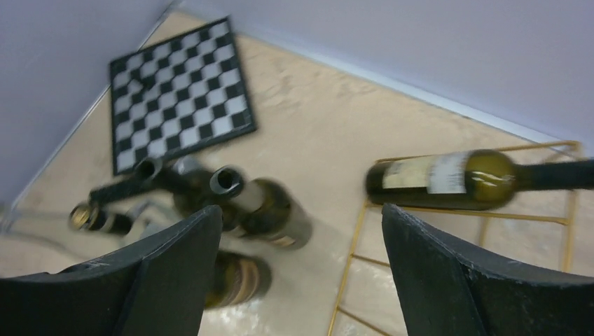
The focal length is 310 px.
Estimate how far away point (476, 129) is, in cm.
54.1
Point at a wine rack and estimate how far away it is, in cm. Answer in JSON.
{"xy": [570, 150], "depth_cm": 49.0}
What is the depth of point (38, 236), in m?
0.62
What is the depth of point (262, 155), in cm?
59.6
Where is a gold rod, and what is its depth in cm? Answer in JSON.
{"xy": [353, 316], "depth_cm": 47.3}
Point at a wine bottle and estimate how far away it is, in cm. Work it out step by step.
Pixel: (473, 180)
Edge pixels: (479, 150), (479, 210)
Span in pixels = 210 − 150 = 60 px
Physical span ≈ 6.9 cm
Depth = focal length × physical span / span in pixels = 310 × 6.9 / 60 = 35.6 cm
